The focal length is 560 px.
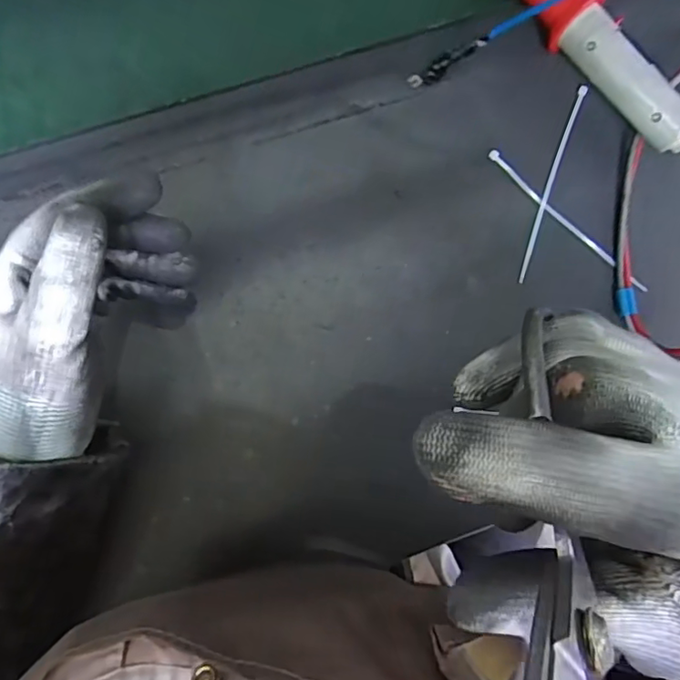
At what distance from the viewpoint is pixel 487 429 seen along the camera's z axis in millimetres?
117

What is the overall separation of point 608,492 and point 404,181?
30.8 centimetres

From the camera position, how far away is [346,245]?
388 mm

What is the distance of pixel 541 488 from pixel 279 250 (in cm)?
29.8

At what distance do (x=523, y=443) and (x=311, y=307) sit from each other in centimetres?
27.8

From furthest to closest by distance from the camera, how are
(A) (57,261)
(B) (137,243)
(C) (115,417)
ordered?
(C) (115,417), (B) (137,243), (A) (57,261)

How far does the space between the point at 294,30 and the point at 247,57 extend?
0.128 ft

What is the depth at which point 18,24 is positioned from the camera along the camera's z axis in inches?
15.09

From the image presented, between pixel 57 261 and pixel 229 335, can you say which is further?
pixel 229 335

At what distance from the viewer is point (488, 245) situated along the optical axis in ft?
1.316

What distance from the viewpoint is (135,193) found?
0.886ft

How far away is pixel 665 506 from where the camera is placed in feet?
0.393

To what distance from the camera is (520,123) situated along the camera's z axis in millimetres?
405

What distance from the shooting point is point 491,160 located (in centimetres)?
39.9

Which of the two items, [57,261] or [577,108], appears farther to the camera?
[577,108]

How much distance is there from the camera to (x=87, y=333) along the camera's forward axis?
0.254m

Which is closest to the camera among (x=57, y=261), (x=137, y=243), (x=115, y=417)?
(x=57, y=261)

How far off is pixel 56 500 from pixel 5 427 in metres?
0.049

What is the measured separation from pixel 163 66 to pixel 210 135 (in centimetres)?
5.7

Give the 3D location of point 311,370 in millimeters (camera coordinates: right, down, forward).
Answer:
(-19, 21, 383)

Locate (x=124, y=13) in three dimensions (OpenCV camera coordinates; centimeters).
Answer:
(-14.8, -22.5, 38.9)

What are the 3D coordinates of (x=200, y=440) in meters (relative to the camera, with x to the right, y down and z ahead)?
(-0.093, 0.067, 0.374)

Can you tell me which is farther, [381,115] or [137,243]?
[381,115]
